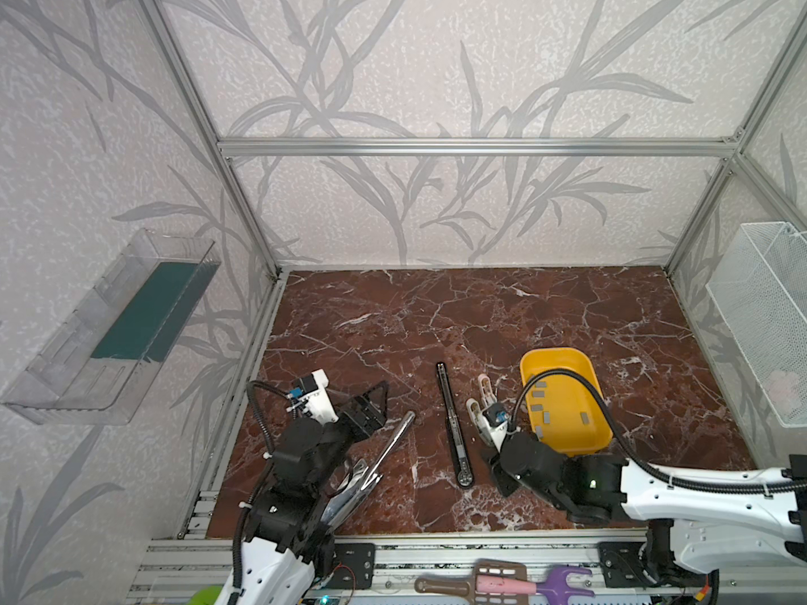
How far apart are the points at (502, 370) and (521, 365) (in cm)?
8.1
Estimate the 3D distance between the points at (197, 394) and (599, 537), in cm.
94.3
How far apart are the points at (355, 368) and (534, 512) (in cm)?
51.5
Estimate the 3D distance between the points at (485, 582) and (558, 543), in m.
0.167
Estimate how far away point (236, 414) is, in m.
0.970
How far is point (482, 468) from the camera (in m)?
0.879
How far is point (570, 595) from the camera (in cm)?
71.7
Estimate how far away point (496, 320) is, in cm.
112.2
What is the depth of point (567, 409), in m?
0.952
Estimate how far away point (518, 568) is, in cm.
75.2
